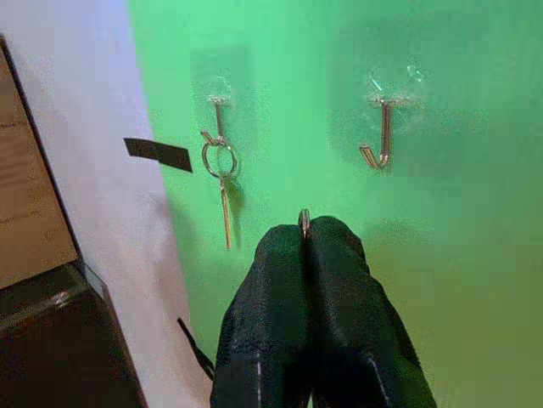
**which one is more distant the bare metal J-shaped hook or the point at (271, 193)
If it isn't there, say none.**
point at (271, 193)

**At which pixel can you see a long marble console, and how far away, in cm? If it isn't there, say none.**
none

